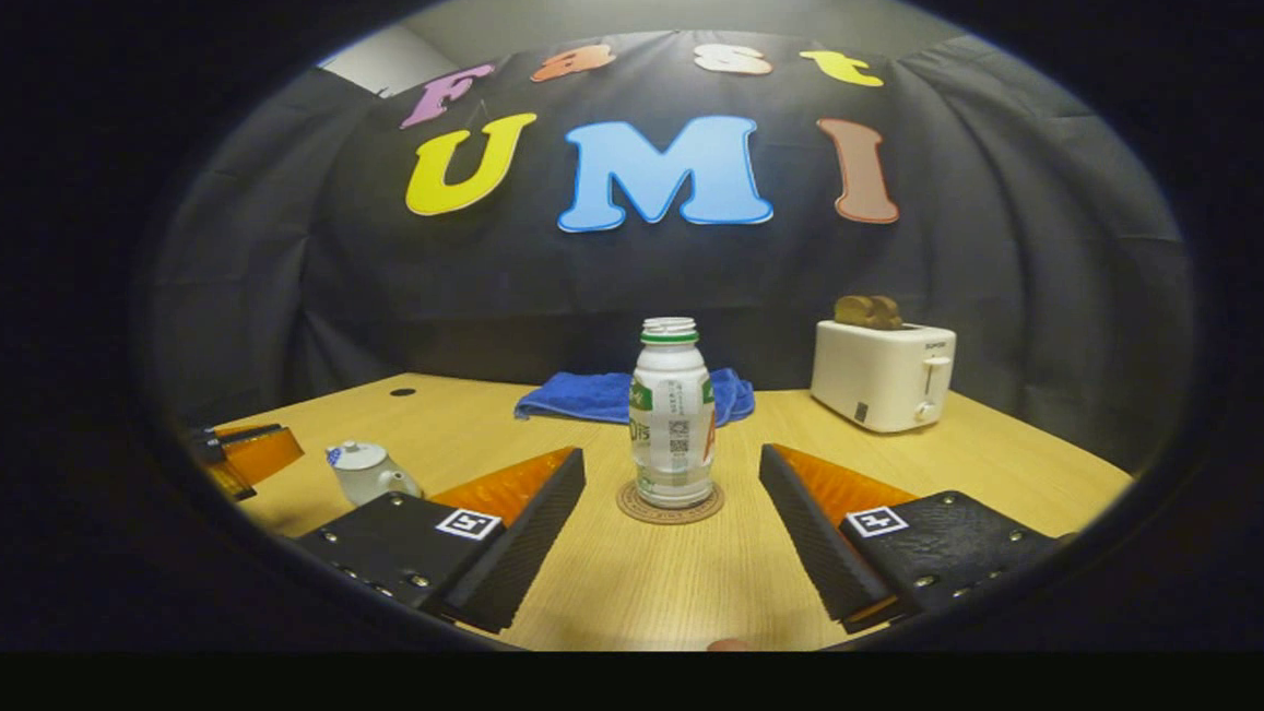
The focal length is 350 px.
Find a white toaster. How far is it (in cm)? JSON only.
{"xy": [884, 368], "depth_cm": 35.1}
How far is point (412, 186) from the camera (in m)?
0.540
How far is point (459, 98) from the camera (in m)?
0.515
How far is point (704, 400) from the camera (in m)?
0.236
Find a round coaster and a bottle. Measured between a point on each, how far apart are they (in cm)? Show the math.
Round coaster: at (647, 512), depth ≈ 24.1 cm
Bottle: at (671, 384), depth ≈ 22.7 cm
Gap across the image ≈ 12.5 cm
Depth gap = 24.1 - 22.7 = 1.4 cm
Total distance = √(gap across the image² + depth gap²) = √(12.5² + 1.4²) = 12.6 cm
